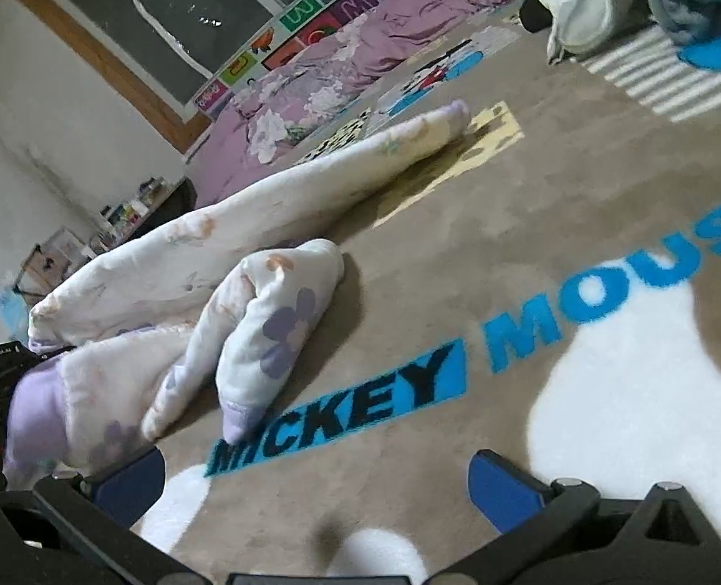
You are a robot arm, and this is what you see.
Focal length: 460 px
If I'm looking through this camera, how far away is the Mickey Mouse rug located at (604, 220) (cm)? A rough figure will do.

approximately 18 centimetres

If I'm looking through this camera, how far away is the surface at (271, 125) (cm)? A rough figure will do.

approximately 145 centimetres

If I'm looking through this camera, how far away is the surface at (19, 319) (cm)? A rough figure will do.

approximately 148 centimetres

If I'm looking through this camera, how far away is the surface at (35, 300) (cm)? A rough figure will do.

approximately 160 centimetres

